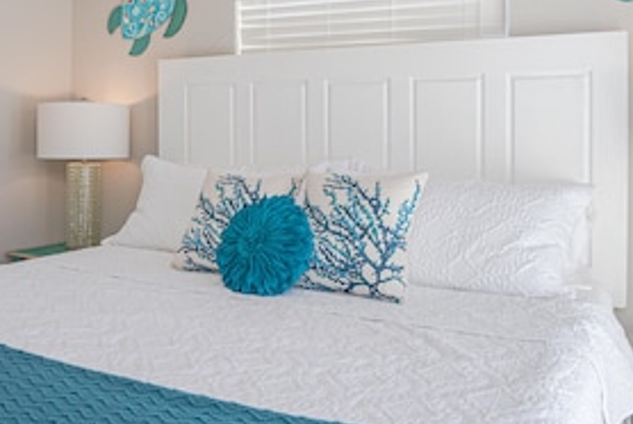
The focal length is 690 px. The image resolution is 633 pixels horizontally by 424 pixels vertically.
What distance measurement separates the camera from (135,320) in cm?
181

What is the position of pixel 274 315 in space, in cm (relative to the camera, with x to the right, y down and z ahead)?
(-12, 26, 186)

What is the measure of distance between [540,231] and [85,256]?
1.62 m

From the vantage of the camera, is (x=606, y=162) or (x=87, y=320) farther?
(x=606, y=162)

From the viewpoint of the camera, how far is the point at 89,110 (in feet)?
10.3

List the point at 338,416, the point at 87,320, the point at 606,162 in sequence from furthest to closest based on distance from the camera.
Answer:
the point at 606,162 → the point at 87,320 → the point at 338,416

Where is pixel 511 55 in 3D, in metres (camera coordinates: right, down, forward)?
(0.70, -0.57, 2.49)

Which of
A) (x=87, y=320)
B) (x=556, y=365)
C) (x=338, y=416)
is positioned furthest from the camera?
(x=87, y=320)

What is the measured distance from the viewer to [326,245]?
209cm

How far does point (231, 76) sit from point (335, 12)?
1.80 ft

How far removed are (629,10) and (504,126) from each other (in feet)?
1.86

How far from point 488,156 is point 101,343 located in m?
1.56

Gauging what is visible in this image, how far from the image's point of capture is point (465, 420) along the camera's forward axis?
1.26 meters

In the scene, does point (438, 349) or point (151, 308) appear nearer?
point (438, 349)

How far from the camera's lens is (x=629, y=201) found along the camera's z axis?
2438 mm

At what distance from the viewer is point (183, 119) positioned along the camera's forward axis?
3190mm

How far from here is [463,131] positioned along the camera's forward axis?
8.54 ft

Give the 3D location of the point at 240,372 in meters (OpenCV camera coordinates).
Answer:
(-0.16, 0.32, 1.46)

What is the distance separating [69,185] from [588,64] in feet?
7.69

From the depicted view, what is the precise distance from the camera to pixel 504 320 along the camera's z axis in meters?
1.86

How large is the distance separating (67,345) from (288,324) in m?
0.53

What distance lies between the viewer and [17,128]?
3363 millimetres

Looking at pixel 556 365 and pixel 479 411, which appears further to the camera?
pixel 556 365
